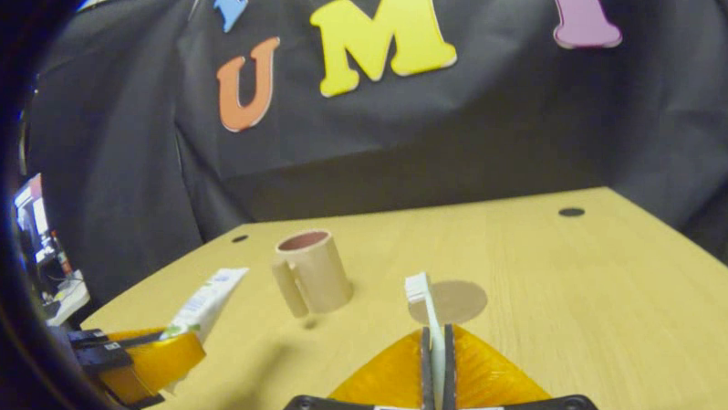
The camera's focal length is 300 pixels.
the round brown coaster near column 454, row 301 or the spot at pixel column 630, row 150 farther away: The spot at pixel column 630, row 150
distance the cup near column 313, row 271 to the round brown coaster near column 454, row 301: 175 mm
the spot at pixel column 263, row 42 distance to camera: 785 mm
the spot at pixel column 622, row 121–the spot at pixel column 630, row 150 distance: 78 mm
